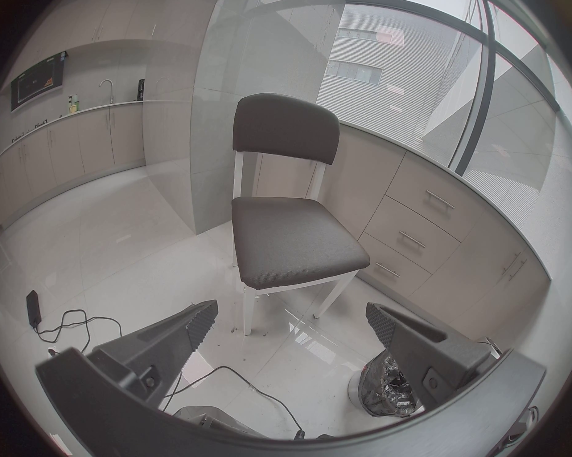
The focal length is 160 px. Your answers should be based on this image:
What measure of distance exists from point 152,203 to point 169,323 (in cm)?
143.8

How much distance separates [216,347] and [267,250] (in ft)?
1.602

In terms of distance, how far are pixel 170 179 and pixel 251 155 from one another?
572 mm

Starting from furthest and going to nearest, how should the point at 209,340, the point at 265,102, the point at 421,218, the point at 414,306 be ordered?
the point at 414,306 > the point at 421,218 > the point at 209,340 > the point at 265,102

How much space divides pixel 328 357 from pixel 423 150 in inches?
54.03

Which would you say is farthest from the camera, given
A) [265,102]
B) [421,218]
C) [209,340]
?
[421,218]

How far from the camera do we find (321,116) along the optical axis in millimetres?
482

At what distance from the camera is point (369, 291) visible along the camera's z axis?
90.6 centimetres

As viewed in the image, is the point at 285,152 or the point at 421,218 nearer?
the point at 285,152

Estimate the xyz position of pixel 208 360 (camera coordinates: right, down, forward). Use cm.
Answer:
(-28.9, 49.5, 45.7)

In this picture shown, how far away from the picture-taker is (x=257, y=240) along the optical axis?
391mm

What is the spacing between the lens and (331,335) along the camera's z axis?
64.9cm

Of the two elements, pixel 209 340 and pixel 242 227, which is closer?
pixel 242 227

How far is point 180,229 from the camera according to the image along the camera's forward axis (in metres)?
0.929

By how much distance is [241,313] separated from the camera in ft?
2.124

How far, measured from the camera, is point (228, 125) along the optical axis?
702 mm

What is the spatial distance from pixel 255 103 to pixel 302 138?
7.67 inches

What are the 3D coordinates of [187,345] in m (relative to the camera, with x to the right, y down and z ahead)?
(-0.050, 0.060, 0.062)

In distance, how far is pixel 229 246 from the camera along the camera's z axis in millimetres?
945

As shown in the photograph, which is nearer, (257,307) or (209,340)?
(209,340)

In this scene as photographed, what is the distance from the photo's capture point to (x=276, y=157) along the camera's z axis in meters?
0.922

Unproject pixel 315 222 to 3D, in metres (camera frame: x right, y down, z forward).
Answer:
(0.098, -0.020, 0.526)

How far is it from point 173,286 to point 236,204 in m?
0.525
